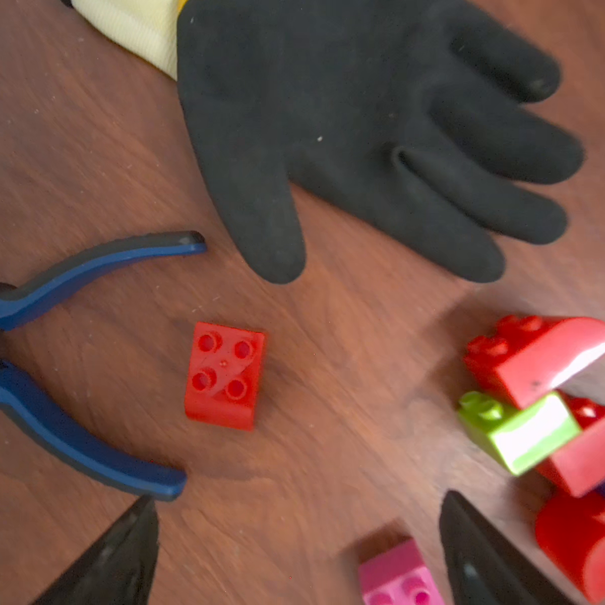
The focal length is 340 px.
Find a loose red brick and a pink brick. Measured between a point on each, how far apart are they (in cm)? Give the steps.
Loose red brick: at (224, 374), depth ≈ 15.5 cm
Pink brick: at (394, 573), depth ≈ 15.7 cm
Offset in the image plane ≈ 11.7 cm
Depth offset = 15.7 − 15.5 = 0.2 cm
Total distance = √(offset in the image plane² + depth offset²) = √(11.7² + 0.2²) = 11.7 cm
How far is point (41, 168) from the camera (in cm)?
17.6
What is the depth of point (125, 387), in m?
0.175
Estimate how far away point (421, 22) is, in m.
0.149
